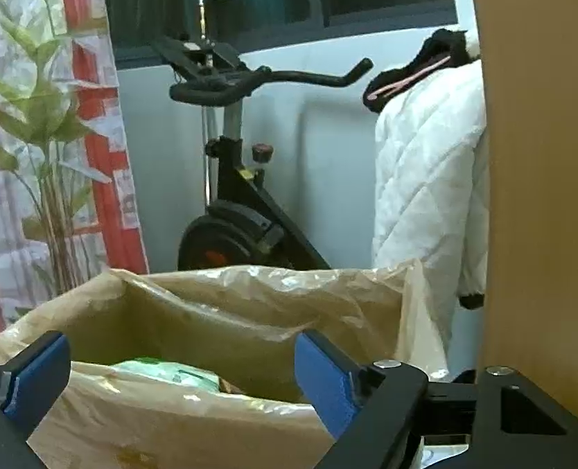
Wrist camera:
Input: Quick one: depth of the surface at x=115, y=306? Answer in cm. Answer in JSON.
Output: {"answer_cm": 47.8}
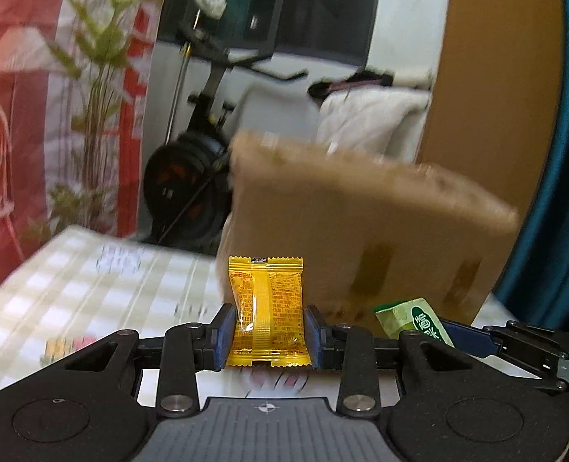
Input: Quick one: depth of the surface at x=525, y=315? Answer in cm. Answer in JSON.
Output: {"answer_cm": 58.5}
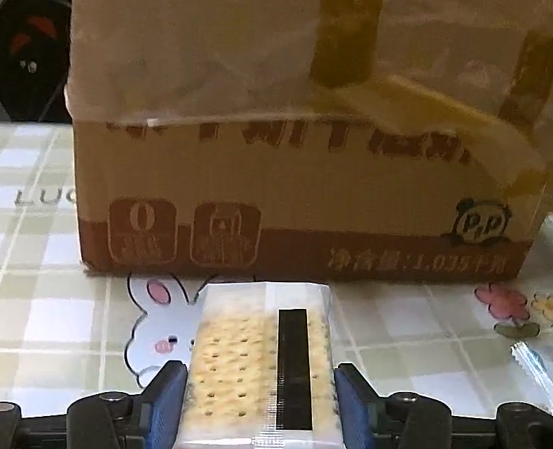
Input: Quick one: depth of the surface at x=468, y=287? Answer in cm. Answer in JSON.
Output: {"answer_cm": 31.9}
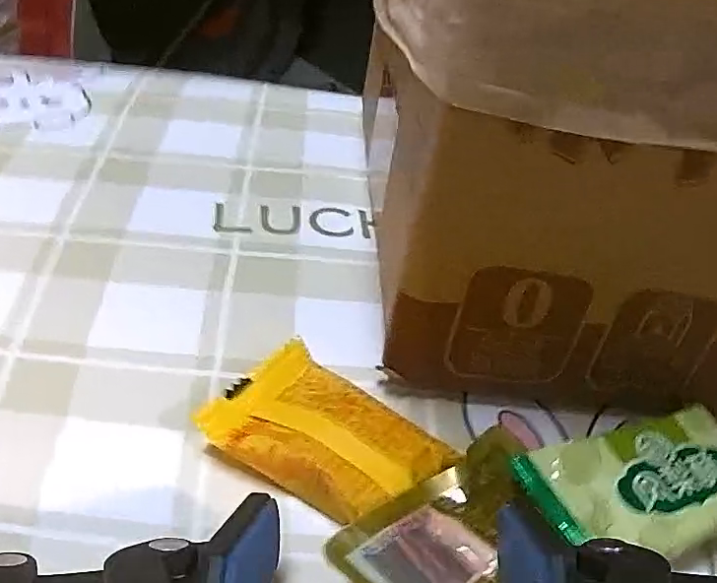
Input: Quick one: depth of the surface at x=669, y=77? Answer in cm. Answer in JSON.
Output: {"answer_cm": 14.4}
